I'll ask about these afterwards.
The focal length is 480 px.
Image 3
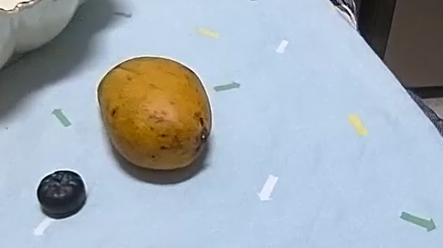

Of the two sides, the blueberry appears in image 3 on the left.
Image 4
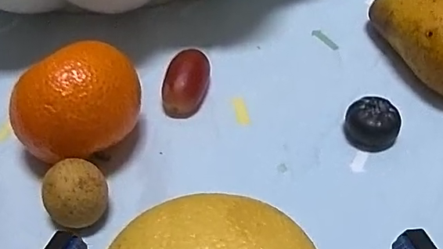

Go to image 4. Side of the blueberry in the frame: right.
